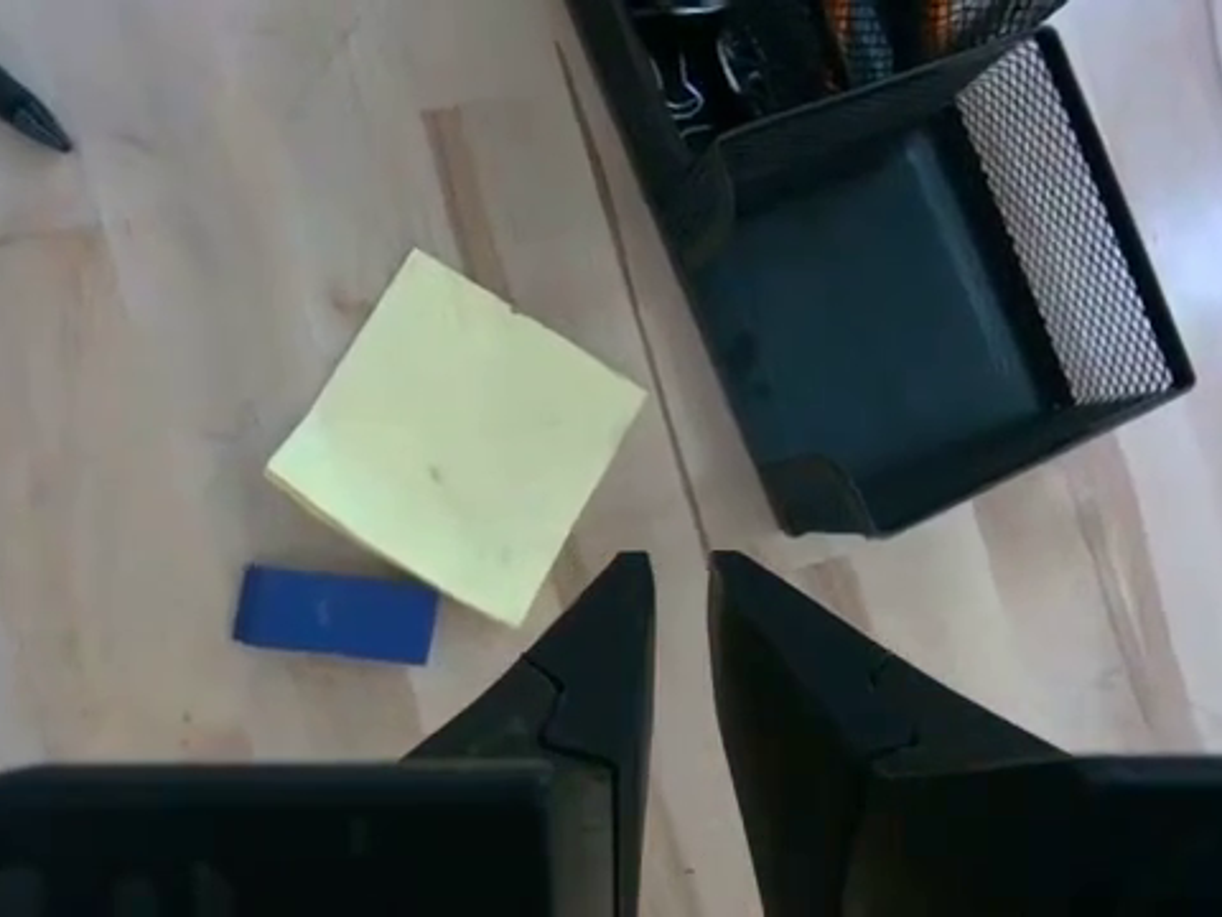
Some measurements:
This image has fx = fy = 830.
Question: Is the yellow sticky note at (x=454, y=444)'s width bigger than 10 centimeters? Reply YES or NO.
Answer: NO

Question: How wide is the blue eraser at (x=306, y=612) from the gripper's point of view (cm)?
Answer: My estimate is 1.9 centimeters.

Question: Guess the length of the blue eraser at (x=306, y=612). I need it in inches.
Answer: 1.9 inches end to end.

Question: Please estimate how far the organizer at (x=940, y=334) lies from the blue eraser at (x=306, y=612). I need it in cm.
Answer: 20.0 centimeters

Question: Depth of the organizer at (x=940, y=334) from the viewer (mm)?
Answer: Its depth is about 256 millimeters.

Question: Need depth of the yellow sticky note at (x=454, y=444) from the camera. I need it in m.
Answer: The yellow sticky note at (x=454, y=444) sits about 0.224 meters away.

